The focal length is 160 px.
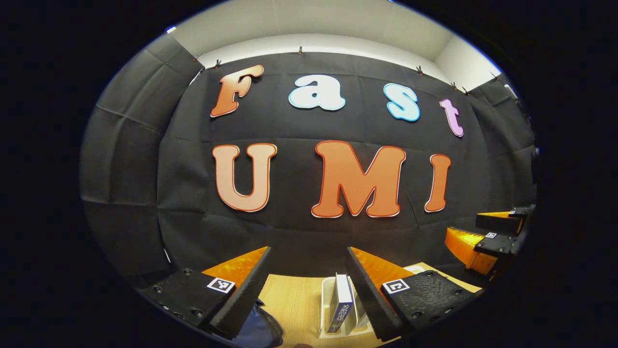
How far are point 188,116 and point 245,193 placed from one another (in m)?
0.541

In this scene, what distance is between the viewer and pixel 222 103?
59.4 cm

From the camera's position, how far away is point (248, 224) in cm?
59.1

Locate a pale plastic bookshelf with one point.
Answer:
(326,309)

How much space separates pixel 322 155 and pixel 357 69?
0.568m

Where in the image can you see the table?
[294, 302]

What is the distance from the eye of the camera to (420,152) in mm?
536

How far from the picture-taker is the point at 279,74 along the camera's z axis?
0.585 meters

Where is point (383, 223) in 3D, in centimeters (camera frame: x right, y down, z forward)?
(31.0, 21.1, 55.8)

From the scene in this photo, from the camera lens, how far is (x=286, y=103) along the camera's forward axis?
577 millimetres

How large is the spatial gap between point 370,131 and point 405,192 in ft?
1.031

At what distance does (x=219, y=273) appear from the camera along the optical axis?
0.074 m

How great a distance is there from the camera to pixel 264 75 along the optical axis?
58.8 centimetres

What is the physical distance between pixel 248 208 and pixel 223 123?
0.448m

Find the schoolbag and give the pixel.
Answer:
(256, 331)

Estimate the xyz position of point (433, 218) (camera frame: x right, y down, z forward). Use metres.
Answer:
(0.621, 0.226, 0.549)

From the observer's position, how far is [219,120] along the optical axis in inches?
23.38
